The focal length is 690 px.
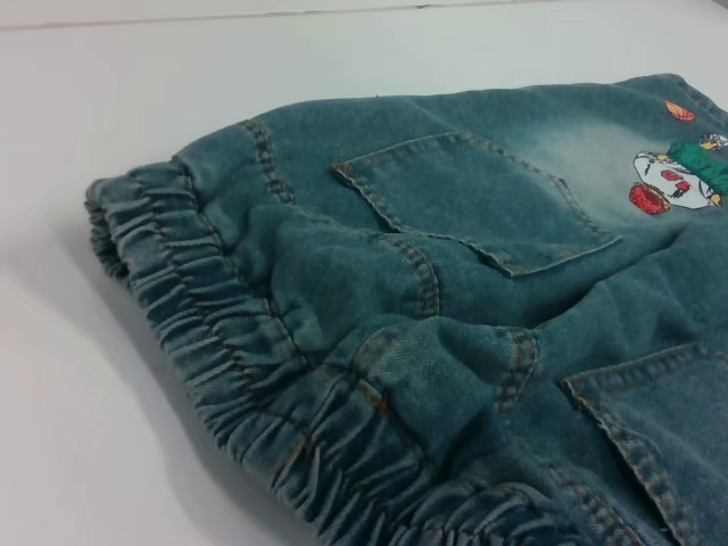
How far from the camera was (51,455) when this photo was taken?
8.47 inches

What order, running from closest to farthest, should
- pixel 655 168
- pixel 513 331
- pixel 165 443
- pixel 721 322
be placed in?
pixel 165 443 < pixel 513 331 < pixel 721 322 < pixel 655 168

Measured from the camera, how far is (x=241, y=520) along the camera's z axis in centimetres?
21.9

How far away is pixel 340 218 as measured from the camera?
320 mm

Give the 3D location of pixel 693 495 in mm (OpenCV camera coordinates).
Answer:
(124, 81, 258)

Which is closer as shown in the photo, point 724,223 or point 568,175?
point 724,223

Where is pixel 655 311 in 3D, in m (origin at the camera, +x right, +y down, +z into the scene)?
(0.137, 0.016, 0.319)

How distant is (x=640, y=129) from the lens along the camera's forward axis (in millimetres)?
515

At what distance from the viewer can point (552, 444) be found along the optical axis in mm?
258

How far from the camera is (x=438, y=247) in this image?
0.303m

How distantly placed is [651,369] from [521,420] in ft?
0.260

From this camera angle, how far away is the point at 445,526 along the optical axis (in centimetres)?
21.3

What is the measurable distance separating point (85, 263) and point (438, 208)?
17.2 cm

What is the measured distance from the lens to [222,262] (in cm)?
27.4

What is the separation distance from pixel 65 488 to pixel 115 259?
0.092m

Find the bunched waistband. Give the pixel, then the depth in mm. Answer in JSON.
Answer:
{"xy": [342, 456], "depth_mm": 219}

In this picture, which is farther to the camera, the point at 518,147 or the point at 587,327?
the point at 518,147

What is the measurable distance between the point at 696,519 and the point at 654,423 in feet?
0.130
